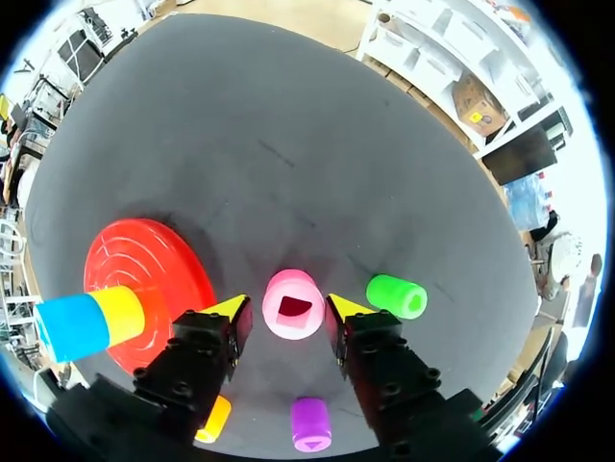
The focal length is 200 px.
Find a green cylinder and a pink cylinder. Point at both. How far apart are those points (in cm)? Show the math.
Green cylinder: at (396, 297), depth ~ 11.4 cm
Pink cylinder: at (291, 303), depth ~ 10.4 cm
Gap across the image ~ 6.8 cm
Depth gap = 11.4 - 10.4 = 1.0 cm
Distance = sqrt(gap across the image**2 + depth gap**2) = sqrt(6.8**2 + 1.0**2) = 6.9 cm
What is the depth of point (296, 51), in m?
0.189
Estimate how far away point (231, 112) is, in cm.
17.4
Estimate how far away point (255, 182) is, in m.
0.166
